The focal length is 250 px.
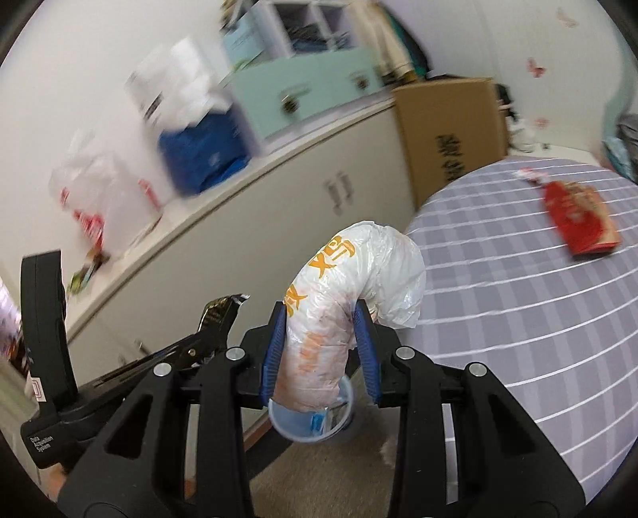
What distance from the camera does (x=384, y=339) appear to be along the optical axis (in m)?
0.085

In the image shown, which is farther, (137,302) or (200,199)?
(200,199)

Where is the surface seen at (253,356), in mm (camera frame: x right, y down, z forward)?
(-23, 38, 77)

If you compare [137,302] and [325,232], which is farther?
[325,232]

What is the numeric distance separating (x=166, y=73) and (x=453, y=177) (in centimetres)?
116.0

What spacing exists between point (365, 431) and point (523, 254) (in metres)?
0.773

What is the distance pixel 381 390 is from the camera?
6.1 centimetres

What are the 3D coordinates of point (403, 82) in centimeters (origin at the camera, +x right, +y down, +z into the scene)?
(43.6, -85.3, 102.5)

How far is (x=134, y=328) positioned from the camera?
0.417 m

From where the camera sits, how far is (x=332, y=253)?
0.123 meters

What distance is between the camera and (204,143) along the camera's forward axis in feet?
1.958

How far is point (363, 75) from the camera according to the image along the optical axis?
89.9 cm

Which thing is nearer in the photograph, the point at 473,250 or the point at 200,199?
the point at 473,250

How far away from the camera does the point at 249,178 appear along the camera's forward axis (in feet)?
1.888

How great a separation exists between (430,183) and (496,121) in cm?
45.8

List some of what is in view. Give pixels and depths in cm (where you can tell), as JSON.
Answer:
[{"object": "grey striped bed", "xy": [518, 299], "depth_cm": 16.0}, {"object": "blue bin", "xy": [306, 422], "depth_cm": 68.5}, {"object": "red snack wrapper", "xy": [578, 219]}]

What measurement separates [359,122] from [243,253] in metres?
0.618

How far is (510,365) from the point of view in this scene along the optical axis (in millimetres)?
123
